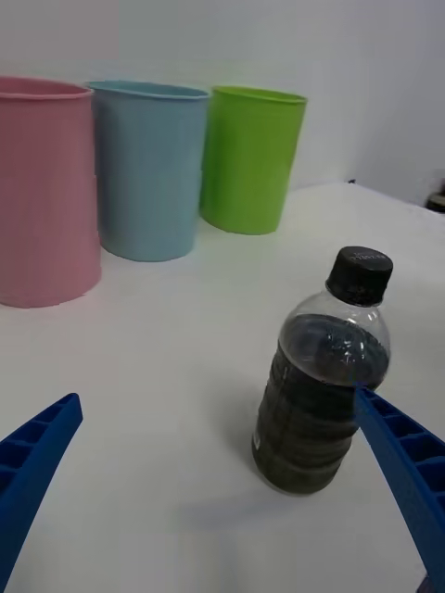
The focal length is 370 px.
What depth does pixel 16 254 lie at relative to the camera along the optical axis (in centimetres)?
38.5

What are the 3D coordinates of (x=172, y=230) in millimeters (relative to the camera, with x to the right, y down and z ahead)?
(-70, -99, 529)

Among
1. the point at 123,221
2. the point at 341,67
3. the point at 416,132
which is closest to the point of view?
the point at 123,221

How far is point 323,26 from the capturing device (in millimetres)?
714

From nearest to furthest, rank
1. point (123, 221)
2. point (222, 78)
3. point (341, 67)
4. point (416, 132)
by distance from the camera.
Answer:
point (123, 221) < point (222, 78) < point (341, 67) < point (416, 132)

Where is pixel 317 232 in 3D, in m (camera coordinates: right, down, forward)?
(0.186, -0.128, 0.704)

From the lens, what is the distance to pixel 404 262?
629 millimetres

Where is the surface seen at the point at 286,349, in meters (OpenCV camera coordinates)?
(0.040, 0.031, 0.222)

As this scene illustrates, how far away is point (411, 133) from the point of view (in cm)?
112.9

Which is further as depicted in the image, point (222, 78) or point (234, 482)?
point (222, 78)

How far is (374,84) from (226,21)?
48.9 cm

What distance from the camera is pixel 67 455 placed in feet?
0.909

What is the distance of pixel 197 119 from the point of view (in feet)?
1.531

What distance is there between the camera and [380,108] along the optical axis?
3.167 feet

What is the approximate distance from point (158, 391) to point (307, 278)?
305mm

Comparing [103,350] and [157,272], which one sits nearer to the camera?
[103,350]

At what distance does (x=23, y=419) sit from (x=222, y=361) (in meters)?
0.188

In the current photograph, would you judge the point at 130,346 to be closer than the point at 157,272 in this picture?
Yes

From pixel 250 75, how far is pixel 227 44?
7.4 centimetres

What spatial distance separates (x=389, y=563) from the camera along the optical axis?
23.5 centimetres

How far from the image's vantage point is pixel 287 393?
229 millimetres

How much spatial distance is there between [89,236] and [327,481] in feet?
1.175

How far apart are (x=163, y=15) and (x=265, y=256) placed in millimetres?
385
